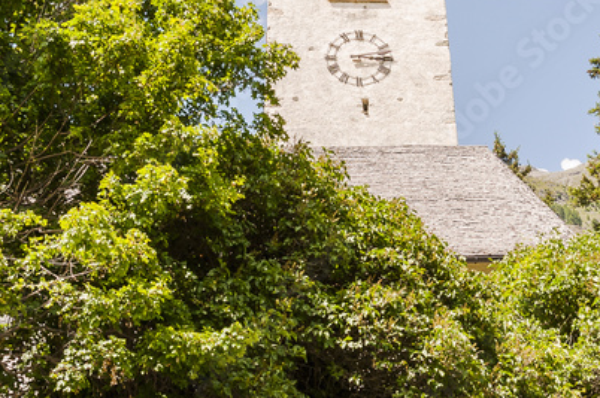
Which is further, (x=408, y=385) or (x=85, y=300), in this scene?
(x=408, y=385)

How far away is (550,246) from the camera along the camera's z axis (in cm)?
1007

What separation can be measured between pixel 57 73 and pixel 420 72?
42.8 feet

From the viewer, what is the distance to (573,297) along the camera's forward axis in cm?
952

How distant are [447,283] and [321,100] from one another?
10469 mm

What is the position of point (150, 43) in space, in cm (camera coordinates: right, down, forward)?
(-125, -131, 681)

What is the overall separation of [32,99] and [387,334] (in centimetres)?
375

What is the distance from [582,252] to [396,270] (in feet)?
9.78

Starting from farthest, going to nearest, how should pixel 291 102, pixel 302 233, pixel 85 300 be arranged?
pixel 291 102 → pixel 302 233 → pixel 85 300

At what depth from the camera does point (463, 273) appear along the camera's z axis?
8456 millimetres

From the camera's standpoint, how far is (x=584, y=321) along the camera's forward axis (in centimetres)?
908

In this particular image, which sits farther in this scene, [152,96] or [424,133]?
[424,133]

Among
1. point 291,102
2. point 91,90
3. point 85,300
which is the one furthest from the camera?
point 291,102

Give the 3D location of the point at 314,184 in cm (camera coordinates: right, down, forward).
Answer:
(16, -17, 857)

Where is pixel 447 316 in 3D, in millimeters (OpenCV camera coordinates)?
(1382, 1084, 7643)

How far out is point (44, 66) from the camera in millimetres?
6660

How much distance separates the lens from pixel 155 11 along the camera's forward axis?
307 inches

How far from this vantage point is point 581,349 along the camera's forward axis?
8.48 metres

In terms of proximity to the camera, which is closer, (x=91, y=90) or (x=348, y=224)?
(x=91, y=90)

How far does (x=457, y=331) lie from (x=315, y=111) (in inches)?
444

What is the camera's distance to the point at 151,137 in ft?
21.6

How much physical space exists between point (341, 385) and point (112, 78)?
3.80 m

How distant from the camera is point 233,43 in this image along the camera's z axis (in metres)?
7.80
